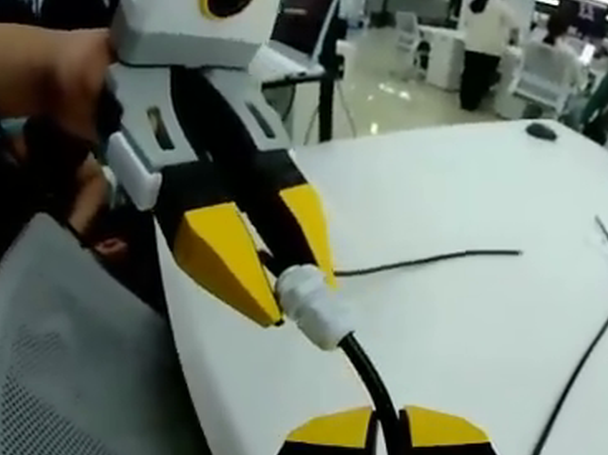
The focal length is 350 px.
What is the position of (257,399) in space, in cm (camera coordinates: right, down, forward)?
(-4.5, 14.6, 27.6)

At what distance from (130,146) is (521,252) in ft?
1.54

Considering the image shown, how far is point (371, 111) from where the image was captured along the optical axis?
3.13 meters

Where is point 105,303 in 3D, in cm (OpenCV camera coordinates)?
(-19.9, 7.0, 29.9)

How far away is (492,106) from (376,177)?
345.0cm

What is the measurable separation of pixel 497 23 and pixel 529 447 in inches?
139.60

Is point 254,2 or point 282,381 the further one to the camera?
point 282,381

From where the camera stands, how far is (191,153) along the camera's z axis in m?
0.14

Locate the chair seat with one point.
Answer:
(60, 442)

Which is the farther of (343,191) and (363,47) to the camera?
(363,47)

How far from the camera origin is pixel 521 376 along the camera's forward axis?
26.8 cm

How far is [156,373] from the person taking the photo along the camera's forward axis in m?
0.30

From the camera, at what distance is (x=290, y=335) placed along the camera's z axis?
331mm

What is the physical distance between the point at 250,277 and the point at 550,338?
0.35 meters

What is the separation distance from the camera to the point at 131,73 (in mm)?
137

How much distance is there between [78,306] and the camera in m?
0.26

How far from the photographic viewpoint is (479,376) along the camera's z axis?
27.6cm

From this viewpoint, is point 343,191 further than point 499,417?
Yes
